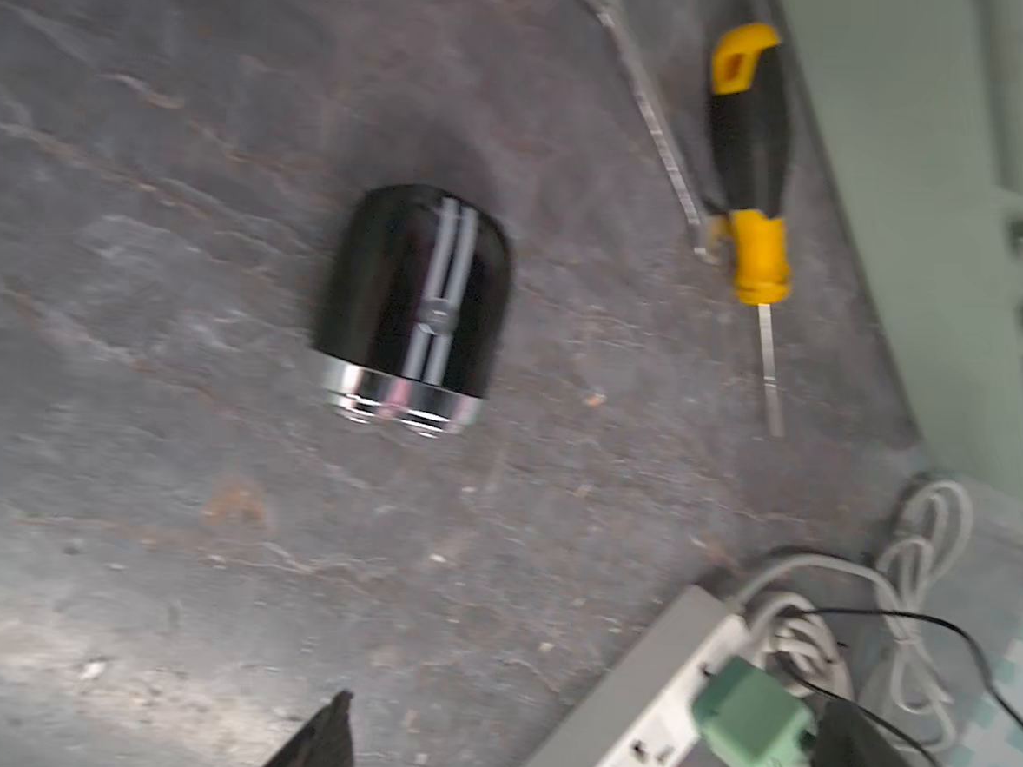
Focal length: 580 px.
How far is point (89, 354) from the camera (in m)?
0.156
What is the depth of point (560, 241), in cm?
22.9
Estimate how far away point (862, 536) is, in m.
0.430
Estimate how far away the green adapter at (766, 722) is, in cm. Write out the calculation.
Physical size ≈ 4.4 cm
Endpoints: (728, 766), (791, 694)
Size in pixels = sqrt((791 - 728)^2 + (766 - 694)^2) = 96 px
Distance = focal length * physical size / size in pixels = 580 * 4.4 / 96 = 26.6 cm
